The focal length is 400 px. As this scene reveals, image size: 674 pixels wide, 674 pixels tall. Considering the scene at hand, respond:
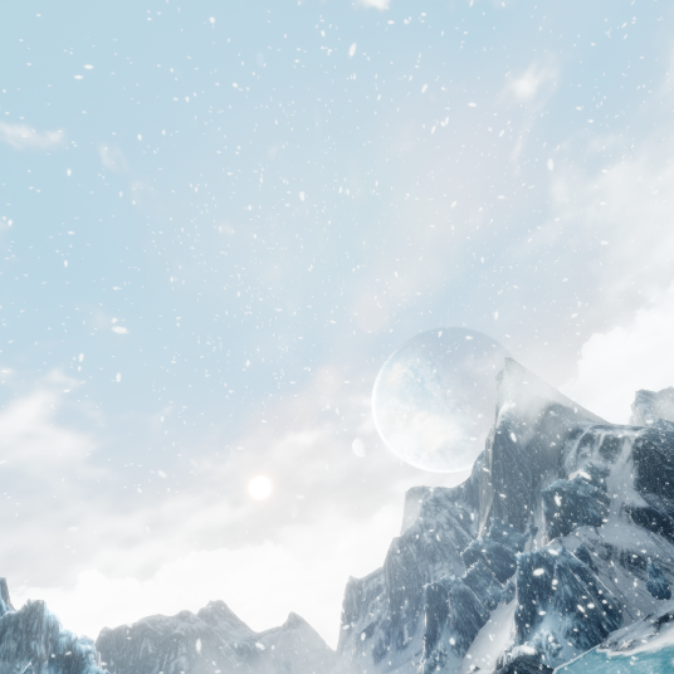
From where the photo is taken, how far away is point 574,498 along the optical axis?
34.8m

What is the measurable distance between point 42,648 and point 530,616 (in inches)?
1281

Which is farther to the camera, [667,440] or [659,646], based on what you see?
[667,440]

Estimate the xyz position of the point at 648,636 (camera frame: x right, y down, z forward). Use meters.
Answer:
(15.20, 14.79, 18.62)

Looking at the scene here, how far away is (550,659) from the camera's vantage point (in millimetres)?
22331

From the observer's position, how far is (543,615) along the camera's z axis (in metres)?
26.0

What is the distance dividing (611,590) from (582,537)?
5.58 metres

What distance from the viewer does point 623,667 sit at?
17.2 meters

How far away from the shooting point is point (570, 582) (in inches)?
1037

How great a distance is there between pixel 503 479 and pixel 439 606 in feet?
65.8

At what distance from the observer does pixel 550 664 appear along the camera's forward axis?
72.2ft

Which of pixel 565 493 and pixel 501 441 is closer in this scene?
pixel 565 493

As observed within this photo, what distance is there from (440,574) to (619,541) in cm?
5393

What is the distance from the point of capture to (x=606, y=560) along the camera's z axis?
93.5 feet

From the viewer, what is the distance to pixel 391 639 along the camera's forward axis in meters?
74.3

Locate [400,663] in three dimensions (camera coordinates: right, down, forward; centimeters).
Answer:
(1120, 5785, 6791)

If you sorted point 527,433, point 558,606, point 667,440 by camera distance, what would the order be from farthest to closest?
1. point 527,433
2. point 667,440
3. point 558,606

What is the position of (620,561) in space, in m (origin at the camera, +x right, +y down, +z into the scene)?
(20.40, 16.37, 27.71)

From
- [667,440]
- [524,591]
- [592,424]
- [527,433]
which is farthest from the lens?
[527,433]

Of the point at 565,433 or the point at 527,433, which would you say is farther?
the point at 527,433

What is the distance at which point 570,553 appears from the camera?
28.9 m

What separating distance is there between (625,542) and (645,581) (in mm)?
3545

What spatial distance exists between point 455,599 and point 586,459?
64.4 feet
